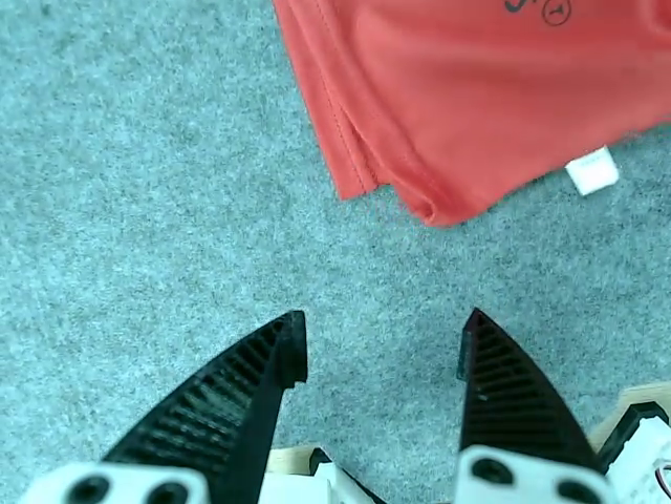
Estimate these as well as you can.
Input: I want to know how far the surface at (650, 362) is from the camera. Tell me briefly.
Output: The depth at the surface at (650, 362) is 24.2 cm.
Input: Work out how far the surface at (112, 359) is from the camera's viewpoint. Answer in a sentence.
Output: From the lens, the surface at (112, 359) is about 24.1 cm away.
Input: What is the distance between the camera and the surface at (383, 272)? Answer in a sentence.
Output: The surface at (383, 272) lies at roughly 22.9 cm from the camera.
Input: The surface at (305, 106) is how far from the camera? Answer in a sentence.
Output: From the viewpoint of this photo, the surface at (305, 106) is 20.5 cm away.
Input: Compute the depth of the surface at (211, 105) in camera coordinates. Tell me briefly.
Output: The surface at (211, 105) sits 20.6 cm from the camera.
Input: Between the surface at (650, 362) and the surface at (338, 328), what's the distance? Answer in a sentence.
Output: The surface at (338, 328) lies at a distance from the surface at (650, 362) of about 16.0 cm.
